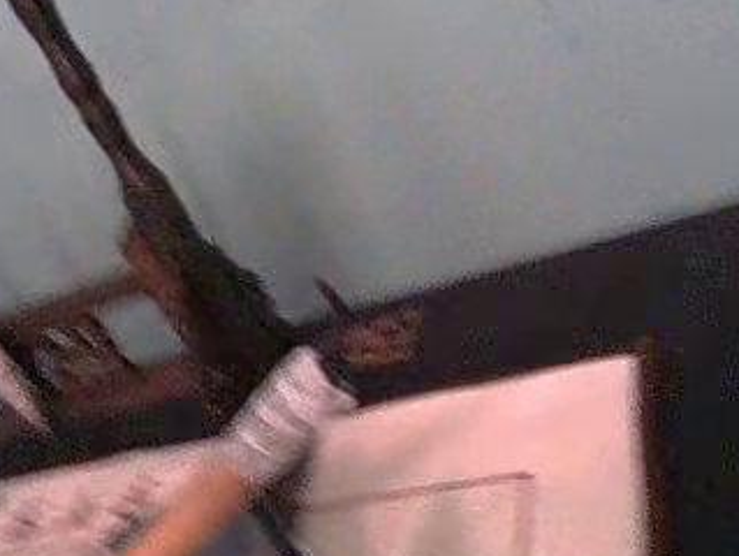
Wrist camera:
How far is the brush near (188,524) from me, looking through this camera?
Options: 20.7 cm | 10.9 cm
20.7 cm
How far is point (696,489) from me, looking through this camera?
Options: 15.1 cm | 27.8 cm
27.8 cm
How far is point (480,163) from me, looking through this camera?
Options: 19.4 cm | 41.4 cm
41.4 cm
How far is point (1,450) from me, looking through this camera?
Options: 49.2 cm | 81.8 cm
49.2 cm
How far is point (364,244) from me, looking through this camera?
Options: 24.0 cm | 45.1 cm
45.1 cm
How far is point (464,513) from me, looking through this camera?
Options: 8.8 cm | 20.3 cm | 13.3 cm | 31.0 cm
31.0 cm
